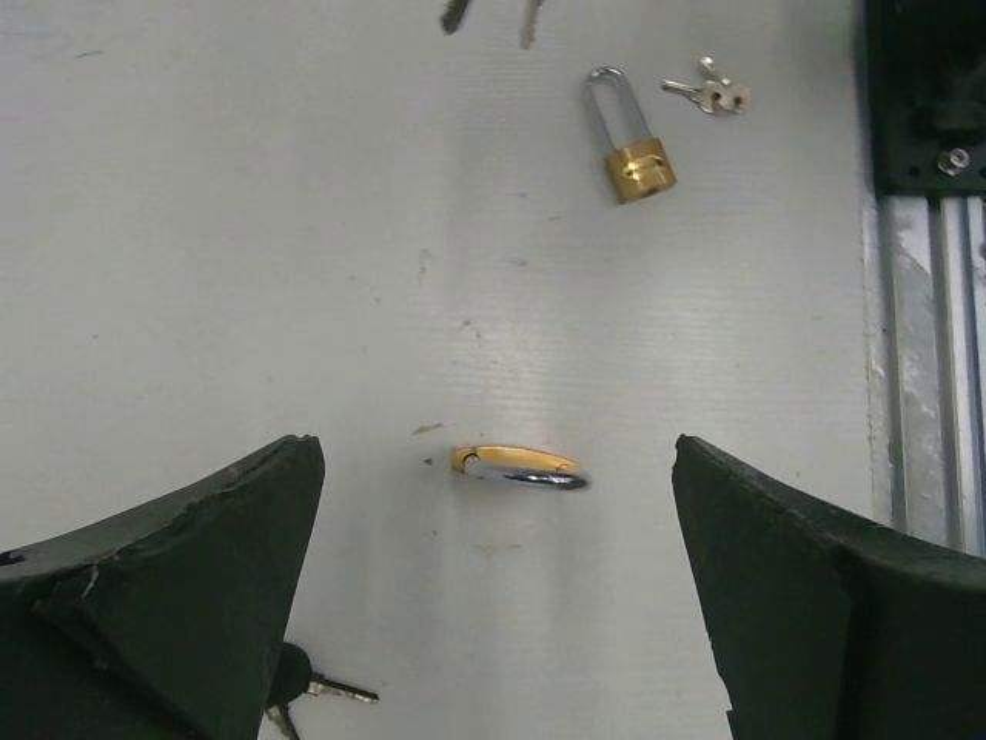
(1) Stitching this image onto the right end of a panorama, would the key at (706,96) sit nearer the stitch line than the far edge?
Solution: No.
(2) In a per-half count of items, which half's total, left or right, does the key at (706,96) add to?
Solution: Right.
